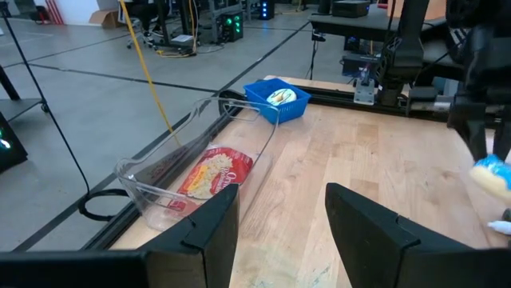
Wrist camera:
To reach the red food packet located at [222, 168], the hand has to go left.
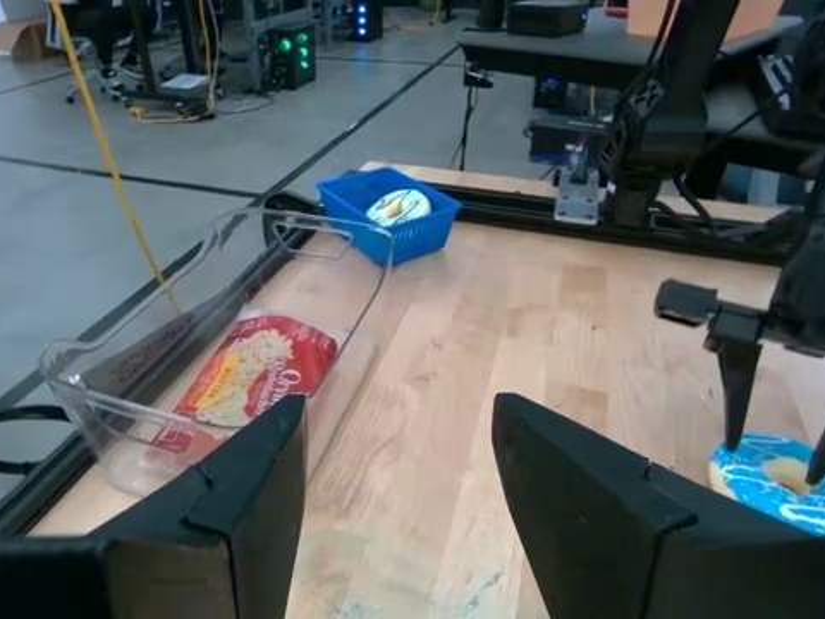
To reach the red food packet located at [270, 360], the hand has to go left.
